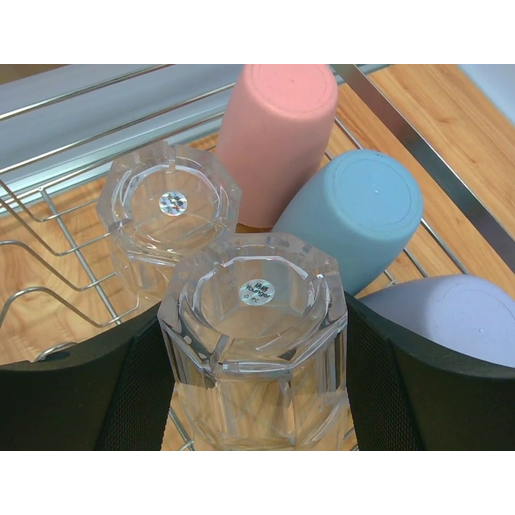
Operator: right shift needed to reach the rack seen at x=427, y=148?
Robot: yes
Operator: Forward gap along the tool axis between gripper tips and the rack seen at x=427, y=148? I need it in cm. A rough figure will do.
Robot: 10 centimetres
